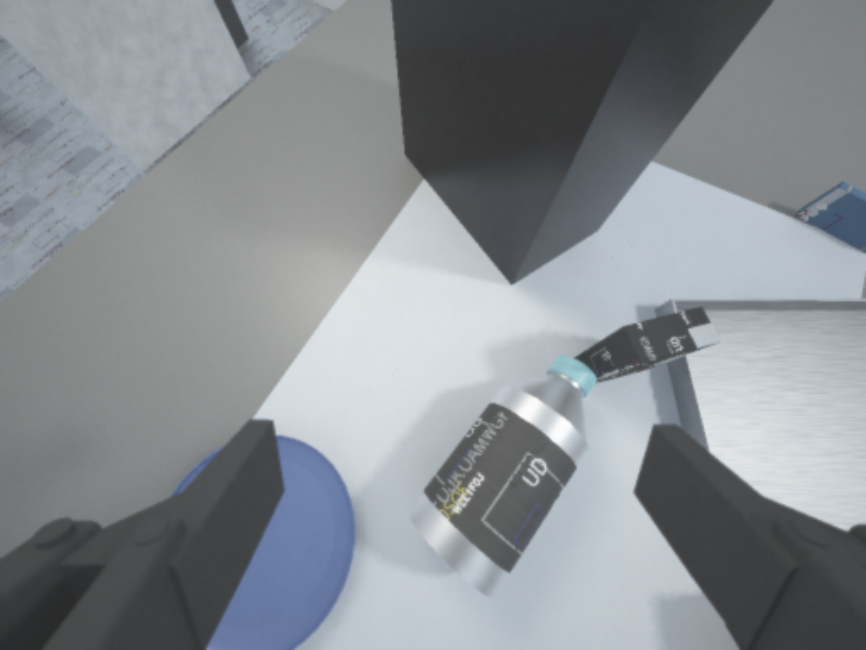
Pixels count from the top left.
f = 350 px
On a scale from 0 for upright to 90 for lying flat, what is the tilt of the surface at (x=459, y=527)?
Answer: 75°.
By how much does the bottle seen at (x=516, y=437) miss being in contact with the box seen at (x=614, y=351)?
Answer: 0.006m.
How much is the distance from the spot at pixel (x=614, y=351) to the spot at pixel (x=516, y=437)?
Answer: 0.084m.
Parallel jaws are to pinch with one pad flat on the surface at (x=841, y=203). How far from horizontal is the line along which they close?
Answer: 0°.
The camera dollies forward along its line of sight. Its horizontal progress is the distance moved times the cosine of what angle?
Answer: 70°.
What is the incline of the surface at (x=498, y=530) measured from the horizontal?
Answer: 15°.
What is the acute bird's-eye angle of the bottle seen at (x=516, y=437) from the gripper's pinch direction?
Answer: 51°.
